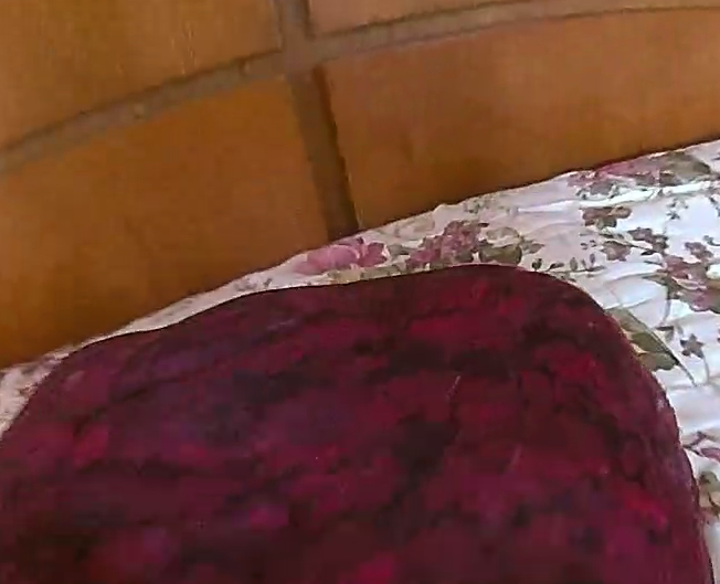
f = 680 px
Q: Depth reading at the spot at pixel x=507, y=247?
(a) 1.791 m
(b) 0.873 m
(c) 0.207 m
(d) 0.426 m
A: (d) 0.426 m
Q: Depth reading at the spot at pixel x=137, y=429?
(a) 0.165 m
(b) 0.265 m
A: (a) 0.165 m
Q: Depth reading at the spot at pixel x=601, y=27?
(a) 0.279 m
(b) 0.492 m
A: (b) 0.492 m
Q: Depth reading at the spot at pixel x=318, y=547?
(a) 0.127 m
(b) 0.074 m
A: (a) 0.127 m
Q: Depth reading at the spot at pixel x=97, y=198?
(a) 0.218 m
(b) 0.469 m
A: (b) 0.469 m
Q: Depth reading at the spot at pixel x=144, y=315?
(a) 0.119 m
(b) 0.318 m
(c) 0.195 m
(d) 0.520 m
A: (d) 0.520 m
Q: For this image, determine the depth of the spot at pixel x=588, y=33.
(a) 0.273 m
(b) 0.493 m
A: (b) 0.493 m
